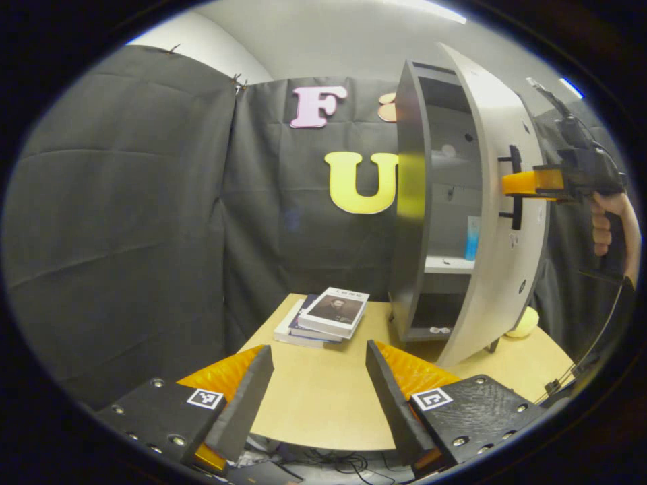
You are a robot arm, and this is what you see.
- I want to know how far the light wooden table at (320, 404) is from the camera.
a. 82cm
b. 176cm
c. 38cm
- c.
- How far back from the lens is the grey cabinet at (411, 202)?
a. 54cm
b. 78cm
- a.
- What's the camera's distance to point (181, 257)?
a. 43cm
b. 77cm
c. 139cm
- b.
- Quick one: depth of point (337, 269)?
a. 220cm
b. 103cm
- b.
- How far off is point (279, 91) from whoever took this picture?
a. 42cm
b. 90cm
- b.
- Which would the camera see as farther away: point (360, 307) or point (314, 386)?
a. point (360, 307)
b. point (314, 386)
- a.
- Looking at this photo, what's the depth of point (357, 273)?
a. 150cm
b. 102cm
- b.
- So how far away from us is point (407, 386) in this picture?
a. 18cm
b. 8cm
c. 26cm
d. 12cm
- b.
